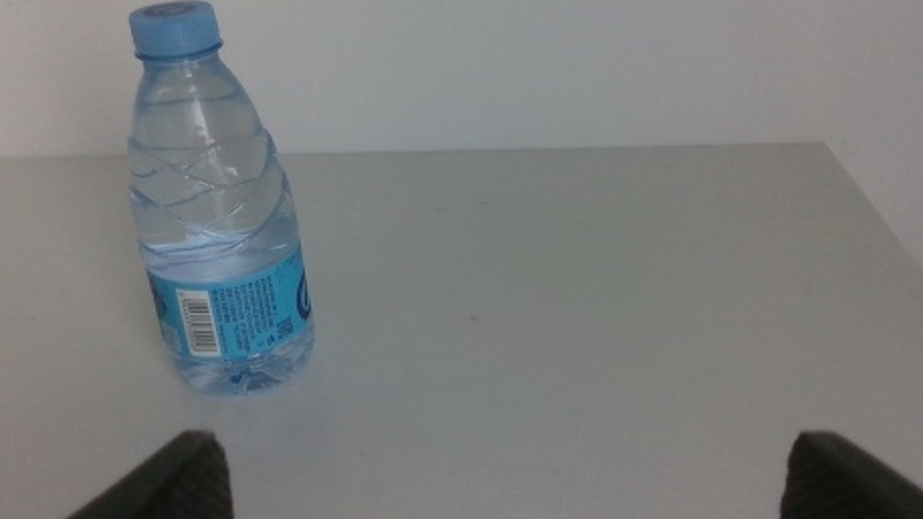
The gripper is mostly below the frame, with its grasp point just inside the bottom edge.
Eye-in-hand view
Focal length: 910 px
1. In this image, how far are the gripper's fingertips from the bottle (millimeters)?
270 millimeters.
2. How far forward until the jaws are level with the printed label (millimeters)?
250 millimeters.
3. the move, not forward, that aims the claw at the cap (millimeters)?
Left by 111 millimeters, then up by 34 millimeters.
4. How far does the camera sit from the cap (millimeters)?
333 millimeters.
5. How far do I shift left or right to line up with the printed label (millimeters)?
Left by 104 millimeters.
